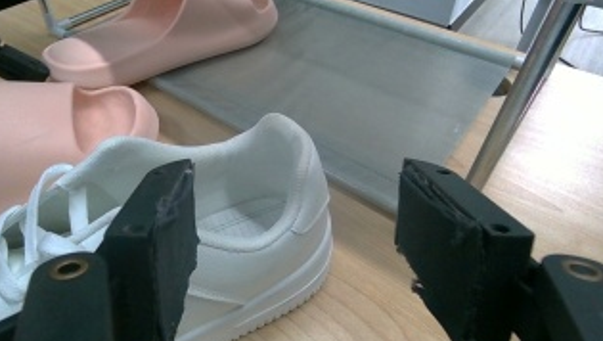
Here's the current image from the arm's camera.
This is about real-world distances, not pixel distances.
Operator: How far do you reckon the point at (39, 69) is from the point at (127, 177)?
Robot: 21 cm
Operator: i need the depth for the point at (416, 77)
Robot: 43 cm
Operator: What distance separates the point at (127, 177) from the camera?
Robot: 21 cm
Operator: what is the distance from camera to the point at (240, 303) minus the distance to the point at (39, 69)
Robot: -13 cm
